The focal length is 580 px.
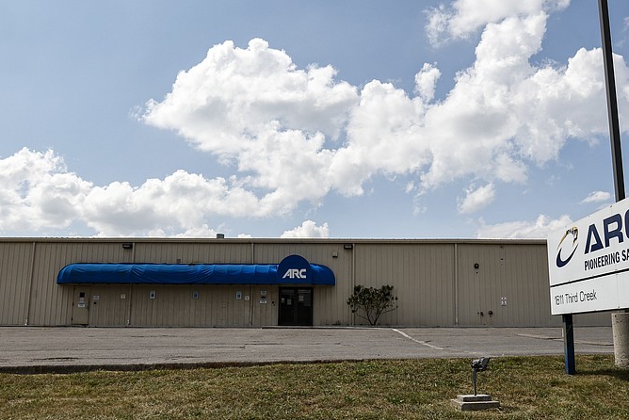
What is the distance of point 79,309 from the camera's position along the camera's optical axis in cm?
3008

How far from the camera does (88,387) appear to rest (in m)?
7.71

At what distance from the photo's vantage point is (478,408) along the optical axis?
576 cm

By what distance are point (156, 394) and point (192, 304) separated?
22.6 meters

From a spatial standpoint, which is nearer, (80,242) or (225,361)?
(225,361)

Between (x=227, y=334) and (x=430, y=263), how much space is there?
13.5 metres

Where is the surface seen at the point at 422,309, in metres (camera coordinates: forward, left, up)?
(28.59, -5.48, -5.07)

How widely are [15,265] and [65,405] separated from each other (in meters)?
27.1

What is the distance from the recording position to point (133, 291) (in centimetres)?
2977

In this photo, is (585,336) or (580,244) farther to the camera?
(585,336)

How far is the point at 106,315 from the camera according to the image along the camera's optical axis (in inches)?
1177

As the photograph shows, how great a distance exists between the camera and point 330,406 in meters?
6.10

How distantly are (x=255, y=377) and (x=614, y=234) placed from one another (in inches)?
197

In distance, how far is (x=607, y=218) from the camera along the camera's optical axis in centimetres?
682

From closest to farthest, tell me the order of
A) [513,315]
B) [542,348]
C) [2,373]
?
[2,373]
[542,348]
[513,315]

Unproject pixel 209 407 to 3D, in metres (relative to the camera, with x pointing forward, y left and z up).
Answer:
(6.25, 1.12, -2.15)

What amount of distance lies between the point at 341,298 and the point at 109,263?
39.3 feet

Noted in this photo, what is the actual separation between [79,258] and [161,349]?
19.8 meters

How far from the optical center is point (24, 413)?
21.3ft

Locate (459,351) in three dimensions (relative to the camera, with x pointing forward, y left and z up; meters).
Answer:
(11.52, -2.98, -2.94)

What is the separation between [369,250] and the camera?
96.4ft

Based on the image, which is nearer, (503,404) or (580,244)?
(503,404)

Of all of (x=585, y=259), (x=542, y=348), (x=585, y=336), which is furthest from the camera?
(x=585, y=336)
